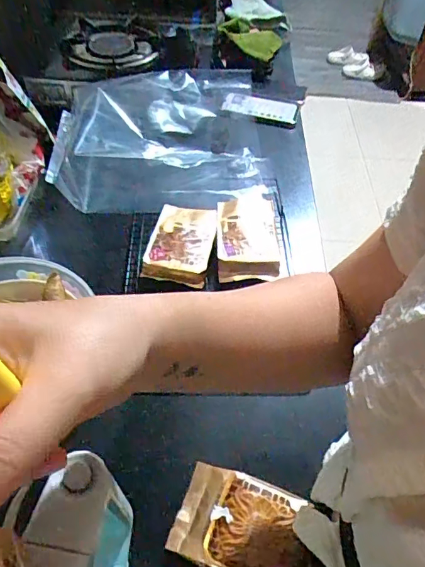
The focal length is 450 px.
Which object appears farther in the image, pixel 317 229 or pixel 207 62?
pixel 207 62

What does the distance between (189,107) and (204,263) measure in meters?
0.35

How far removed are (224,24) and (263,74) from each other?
17.8cm

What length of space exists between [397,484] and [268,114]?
85.0cm

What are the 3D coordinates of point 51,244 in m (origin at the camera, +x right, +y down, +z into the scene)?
(-0.260, -0.063, 0.737)

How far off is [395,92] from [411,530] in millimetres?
2556

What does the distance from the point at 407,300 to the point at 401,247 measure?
0.06 metres

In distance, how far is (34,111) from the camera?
809 millimetres

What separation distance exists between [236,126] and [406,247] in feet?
2.12

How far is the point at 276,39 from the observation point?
3.742 feet

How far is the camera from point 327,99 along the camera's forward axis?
2368mm

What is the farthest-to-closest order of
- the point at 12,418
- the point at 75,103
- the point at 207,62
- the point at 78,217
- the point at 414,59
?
the point at 414,59, the point at 207,62, the point at 75,103, the point at 78,217, the point at 12,418

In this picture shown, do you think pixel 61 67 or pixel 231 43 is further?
pixel 231 43

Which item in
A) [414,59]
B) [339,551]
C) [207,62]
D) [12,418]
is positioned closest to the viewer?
[12,418]

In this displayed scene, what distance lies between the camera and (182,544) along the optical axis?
0.44 metres

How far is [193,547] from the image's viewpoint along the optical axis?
0.43 meters

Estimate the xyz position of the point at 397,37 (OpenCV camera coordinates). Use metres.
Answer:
(0.889, -1.181, 2.182)

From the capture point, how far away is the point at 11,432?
14.2cm

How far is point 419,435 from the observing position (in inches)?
8.89

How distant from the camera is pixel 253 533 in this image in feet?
1.43

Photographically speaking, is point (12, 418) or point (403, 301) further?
point (403, 301)

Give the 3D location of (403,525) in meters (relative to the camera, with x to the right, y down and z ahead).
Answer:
(0.094, 0.118, 0.223)

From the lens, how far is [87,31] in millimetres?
1010
